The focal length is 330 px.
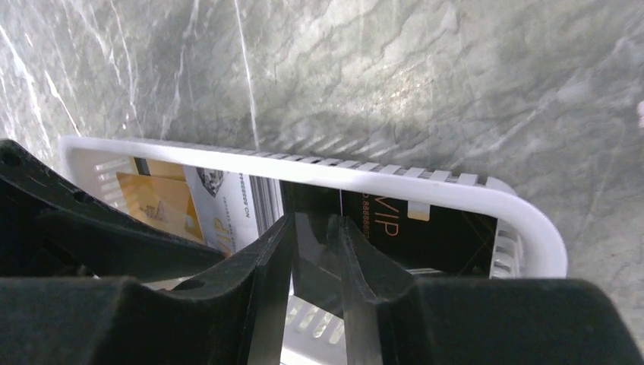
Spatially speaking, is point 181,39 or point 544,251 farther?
point 181,39

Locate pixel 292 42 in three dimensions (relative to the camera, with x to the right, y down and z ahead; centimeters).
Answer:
(-1.6, -6.2, 14.8)

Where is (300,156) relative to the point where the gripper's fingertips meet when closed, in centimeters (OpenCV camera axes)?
(-0.8, -3.1, 1.4)

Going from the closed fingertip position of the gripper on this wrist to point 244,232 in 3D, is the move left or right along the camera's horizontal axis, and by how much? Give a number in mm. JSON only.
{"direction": "left", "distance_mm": 40}

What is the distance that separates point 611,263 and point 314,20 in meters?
0.147

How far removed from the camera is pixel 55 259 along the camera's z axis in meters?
0.170

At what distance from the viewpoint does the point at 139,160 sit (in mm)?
212

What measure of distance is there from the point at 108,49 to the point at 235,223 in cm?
14.9

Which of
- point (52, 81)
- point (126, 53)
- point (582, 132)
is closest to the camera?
point (582, 132)

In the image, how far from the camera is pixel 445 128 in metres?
0.129

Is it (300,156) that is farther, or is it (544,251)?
(300,156)

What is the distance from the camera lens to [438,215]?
0.126m

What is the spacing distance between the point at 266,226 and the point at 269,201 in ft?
0.051

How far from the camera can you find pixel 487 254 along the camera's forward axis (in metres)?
0.124

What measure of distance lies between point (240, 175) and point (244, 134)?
29 millimetres

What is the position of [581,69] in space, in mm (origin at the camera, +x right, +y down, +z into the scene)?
(79, -35, 102)

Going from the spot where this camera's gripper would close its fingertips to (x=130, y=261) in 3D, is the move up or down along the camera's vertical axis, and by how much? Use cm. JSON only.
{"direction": "down", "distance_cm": 2.6}

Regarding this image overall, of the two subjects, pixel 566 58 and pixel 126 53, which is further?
pixel 126 53

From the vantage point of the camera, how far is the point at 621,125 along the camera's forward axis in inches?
4.02

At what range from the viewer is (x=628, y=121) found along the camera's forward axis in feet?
0.331

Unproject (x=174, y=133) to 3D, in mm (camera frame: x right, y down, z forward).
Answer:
(-99, -31, 212)

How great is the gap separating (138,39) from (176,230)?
121 millimetres

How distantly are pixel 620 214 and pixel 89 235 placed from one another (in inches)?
8.97

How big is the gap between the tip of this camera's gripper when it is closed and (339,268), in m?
0.034

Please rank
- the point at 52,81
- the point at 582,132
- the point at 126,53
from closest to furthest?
the point at 582,132
the point at 126,53
the point at 52,81

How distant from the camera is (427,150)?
0.135m

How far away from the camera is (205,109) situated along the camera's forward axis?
19.0 cm
